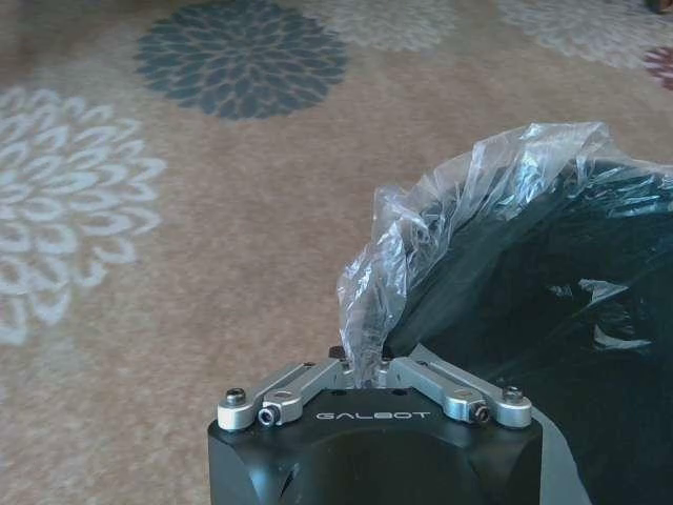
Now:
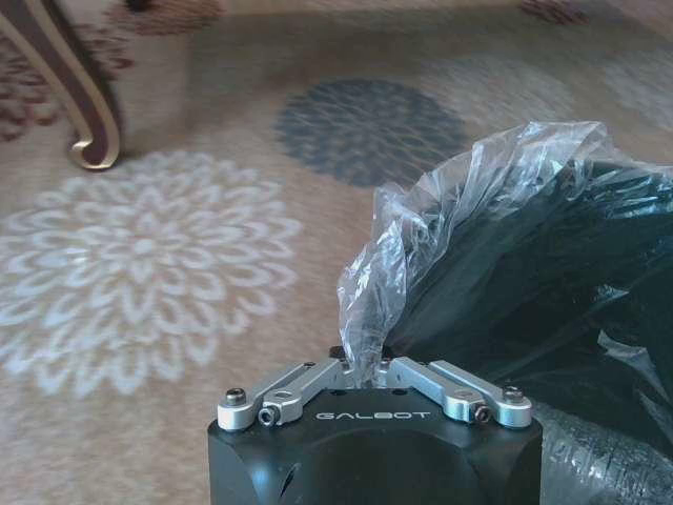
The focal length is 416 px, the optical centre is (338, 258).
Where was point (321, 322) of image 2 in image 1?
[187, 264]
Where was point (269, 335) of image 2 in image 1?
[129, 283]
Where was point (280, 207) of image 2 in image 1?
[140, 147]
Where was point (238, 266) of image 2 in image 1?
[92, 214]
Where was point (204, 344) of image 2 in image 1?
[54, 301]
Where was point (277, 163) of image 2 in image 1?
[136, 98]
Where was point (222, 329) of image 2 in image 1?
[75, 283]
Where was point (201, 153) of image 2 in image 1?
[43, 89]
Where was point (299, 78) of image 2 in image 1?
out of view
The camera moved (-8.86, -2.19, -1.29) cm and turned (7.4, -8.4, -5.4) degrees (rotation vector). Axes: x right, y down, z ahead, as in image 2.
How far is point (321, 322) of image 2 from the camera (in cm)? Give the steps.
Same point in image 1: (187, 264)
Lens distortion: small
With the camera's turn undone = (187, 264) rotated by (-7.4, 8.4, 5.4) degrees = (250, 306)
Parallax in x = 250 - 321 = -71 px
Pixels from centre = 250 - 338 = -88 px
Depth = (focal length * move right - pixels from centre * move ahead) / parallax = (416 * (-8.86) - (-88) * (-1.29)) / (-71) = (-3685.76 - 113.52) / (-71) = -3799.28 / (-71) = 53.5 cm
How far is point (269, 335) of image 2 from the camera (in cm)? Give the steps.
Same point in image 1: (129, 283)
Lens distortion: small
With the camera's turn undone = (129, 283) rotated by (-7.4, 8.4, 5.4) degrees = (195, 318)
Parallax in x = 195 - 269 = -74 px
Pixels from centre = 195 - 338 = -143 px
Depth = (focal length * move right - pixels from centre * move ahead) / parallax = (416 * (-8.86) - (-143) * (-1.29)) / (-74) = (-3685.76 - 184.47) / (-74) = -3870.23 / (-74) = 52.3 cm
